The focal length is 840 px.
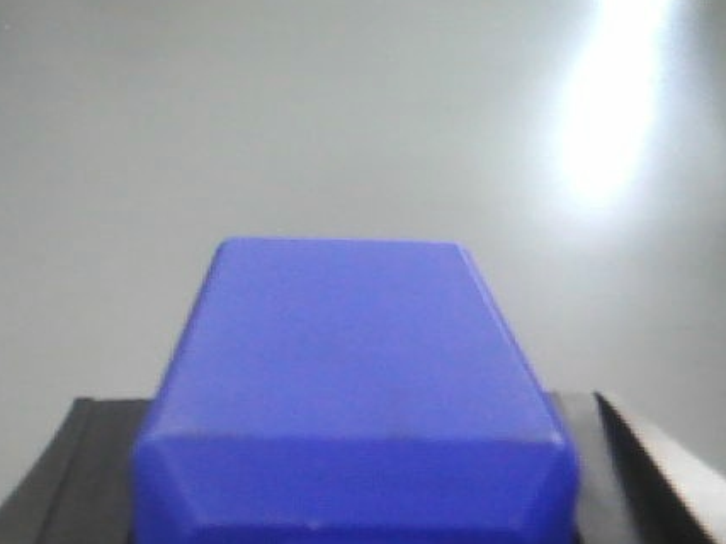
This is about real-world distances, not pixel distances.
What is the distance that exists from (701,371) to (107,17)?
1785 mm

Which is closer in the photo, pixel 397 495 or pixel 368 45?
pixel 397 495

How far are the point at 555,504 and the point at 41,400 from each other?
1397mm

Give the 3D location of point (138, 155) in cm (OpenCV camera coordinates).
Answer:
(-49.8, -25.9, 185.0)

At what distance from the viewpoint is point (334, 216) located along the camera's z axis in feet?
5.69

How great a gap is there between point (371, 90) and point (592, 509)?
205.1cm

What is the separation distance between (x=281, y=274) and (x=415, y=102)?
6.546 feet

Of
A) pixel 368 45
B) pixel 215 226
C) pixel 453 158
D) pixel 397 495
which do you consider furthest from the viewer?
pixel 368 45

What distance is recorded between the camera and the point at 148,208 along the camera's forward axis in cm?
171.6

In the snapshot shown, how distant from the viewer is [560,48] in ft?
7.54

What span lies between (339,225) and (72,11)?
1.19 m

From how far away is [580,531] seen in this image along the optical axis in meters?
0.10

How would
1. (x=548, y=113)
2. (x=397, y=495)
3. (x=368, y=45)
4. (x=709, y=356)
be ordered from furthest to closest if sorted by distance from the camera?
(x=368, y=45) > (x=548, y=113) > (x=709, y=356) > (x=397, y=495)

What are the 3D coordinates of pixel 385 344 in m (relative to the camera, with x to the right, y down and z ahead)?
(0.003, 0.009, 0.104)

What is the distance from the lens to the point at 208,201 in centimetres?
174.6

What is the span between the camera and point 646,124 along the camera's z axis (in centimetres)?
202.4

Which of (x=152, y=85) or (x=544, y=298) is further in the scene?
(x=152, y=85)

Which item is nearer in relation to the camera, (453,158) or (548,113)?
(453,158)

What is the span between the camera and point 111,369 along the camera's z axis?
4.634 feet

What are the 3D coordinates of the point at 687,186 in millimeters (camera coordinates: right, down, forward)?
(705, -188, 1852)

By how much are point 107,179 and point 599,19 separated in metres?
1.49

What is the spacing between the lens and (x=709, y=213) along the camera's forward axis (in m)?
1.78

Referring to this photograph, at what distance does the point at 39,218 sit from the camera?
167.7cm
